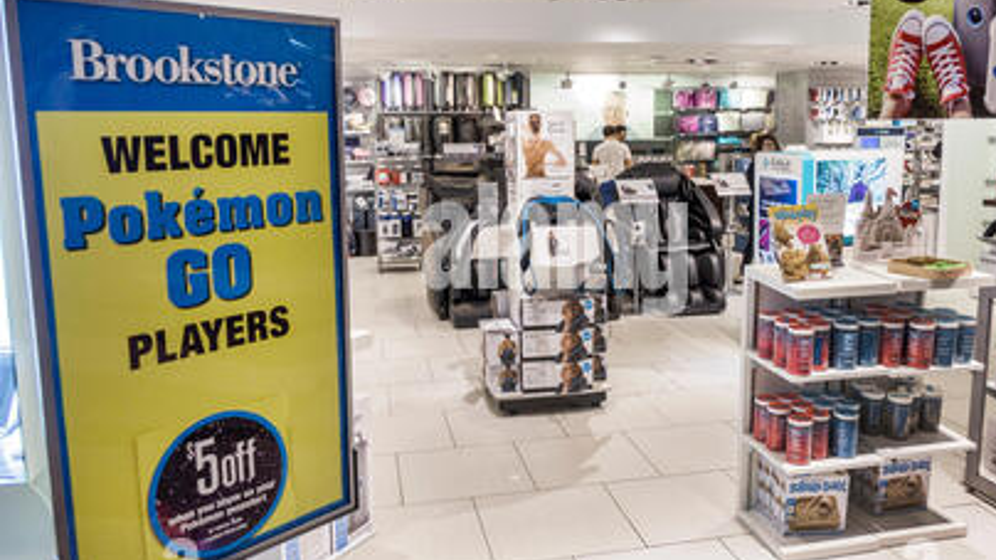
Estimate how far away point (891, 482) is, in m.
3.760
